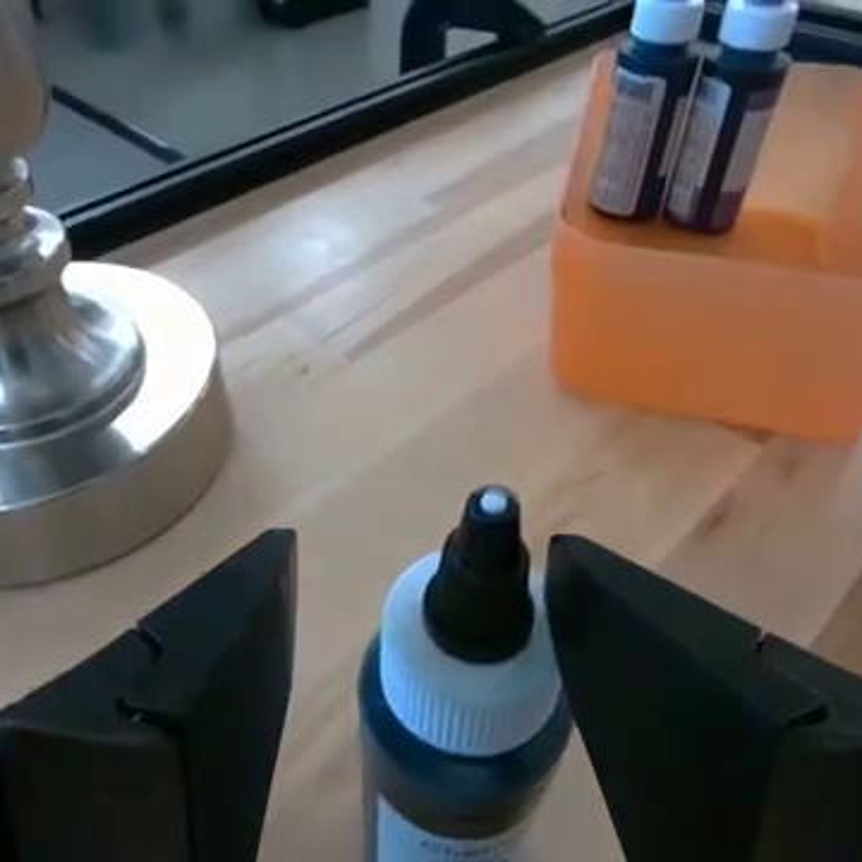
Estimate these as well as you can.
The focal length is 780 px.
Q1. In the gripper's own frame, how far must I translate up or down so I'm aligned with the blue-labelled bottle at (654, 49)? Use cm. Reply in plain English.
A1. The up/down offset of the blue-labelled bottle at (654, 49) from the tool axis, in the gripper's own frame, is 9.9 cm up.

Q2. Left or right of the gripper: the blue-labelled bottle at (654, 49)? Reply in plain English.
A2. The blue-labelled bottle at (654, 49) lies to the gripper's right.

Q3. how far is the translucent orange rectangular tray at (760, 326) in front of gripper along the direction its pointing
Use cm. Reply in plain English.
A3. Depth-wise, along the approach, the translucent orange rectangular tray at (760, 326) lies in front of the fingers by 14.3 cm.

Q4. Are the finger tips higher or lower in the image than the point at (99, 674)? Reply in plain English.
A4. The finger tips are higher in the image.

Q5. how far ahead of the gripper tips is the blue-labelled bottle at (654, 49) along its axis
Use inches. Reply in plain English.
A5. The forward offset of the blue-labelled bottle at (654, 49) from the gripper's fingertips along the gripper's axis is 10.2 in.

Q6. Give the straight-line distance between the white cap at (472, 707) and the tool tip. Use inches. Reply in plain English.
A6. The gap between the jaw tips and the white cap at (472, 707) is about 0.7 in.

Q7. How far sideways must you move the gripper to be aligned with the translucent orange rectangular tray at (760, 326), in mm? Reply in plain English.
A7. With respect to the gripper tips, the lateral displacement of the translucent orange rectangular tray at (760, 326) is 113 mm right.

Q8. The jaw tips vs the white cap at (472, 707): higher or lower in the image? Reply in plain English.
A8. In the image, the jaw tips appear higher than the white cap at (472, 707).

